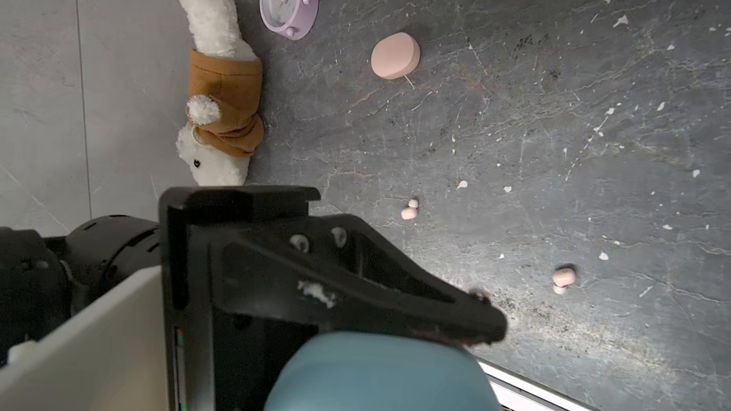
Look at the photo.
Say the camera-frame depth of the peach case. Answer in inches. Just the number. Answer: 15.9
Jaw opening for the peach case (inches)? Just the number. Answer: 2.4
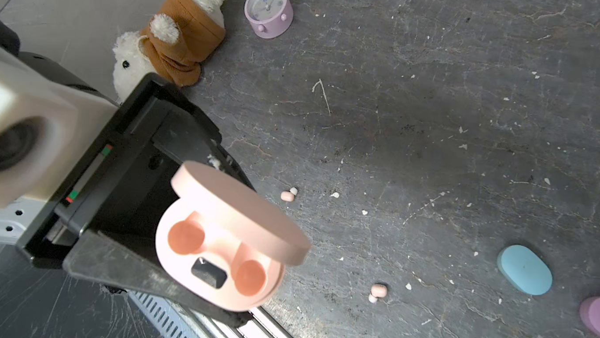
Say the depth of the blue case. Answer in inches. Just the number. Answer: 14.0
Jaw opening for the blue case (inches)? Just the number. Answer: 1.7
